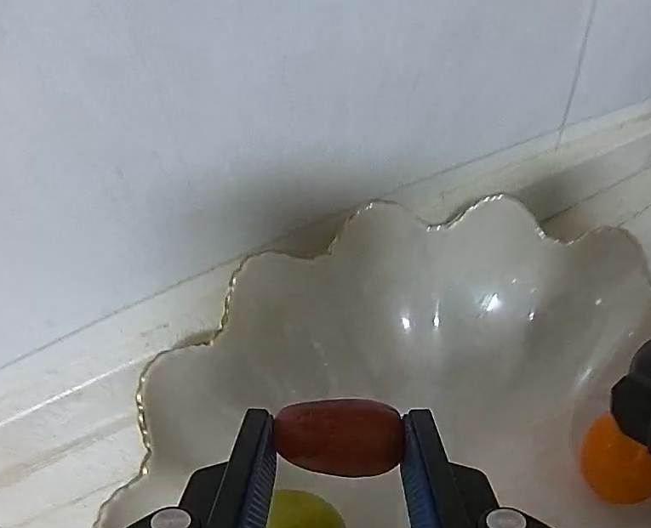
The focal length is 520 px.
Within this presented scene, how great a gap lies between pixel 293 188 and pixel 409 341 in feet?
0.303

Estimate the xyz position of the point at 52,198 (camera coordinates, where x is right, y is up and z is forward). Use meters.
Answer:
(-0.097, 0.024, 0.167)

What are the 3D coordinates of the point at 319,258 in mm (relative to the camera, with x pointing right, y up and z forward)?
(-3, 3, 234)

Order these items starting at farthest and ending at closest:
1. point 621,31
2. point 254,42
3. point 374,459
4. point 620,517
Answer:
point 621,31, point 620,517, point 254,42, point 374,459

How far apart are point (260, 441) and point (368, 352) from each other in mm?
142

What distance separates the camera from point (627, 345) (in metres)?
0.223

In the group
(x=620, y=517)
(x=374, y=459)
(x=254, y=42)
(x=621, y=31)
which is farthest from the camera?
(x=621, y=31)

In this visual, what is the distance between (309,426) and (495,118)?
0.676ft

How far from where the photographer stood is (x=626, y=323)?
22.3 cm

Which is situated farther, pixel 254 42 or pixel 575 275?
pixel 575 275

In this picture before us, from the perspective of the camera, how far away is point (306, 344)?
9.12 inches

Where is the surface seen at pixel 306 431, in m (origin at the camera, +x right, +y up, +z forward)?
(-0.004, -0.038, 0.114)

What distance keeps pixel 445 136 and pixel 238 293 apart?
4.98 inches

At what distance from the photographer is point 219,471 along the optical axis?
95 mm

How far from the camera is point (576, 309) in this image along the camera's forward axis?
235 mm

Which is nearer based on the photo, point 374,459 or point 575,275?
point 374,459

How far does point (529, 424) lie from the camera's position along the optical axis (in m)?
0.232

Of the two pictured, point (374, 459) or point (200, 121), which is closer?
point (374, 459)

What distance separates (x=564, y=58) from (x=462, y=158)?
83 mm

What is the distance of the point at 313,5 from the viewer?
16.7cm

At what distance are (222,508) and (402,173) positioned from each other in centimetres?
20.1

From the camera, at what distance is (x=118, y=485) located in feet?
0.752

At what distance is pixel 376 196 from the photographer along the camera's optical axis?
0.843 ft
